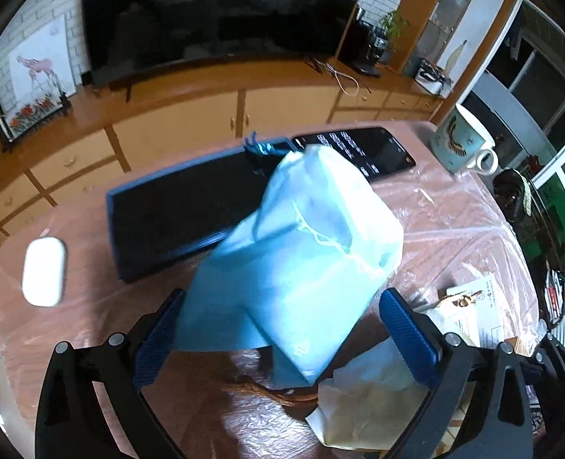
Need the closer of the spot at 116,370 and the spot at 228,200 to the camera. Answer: The spot at 116,370.
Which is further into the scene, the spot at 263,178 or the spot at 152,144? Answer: The spot at 152,144.
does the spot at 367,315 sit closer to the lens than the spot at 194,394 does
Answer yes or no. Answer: No.
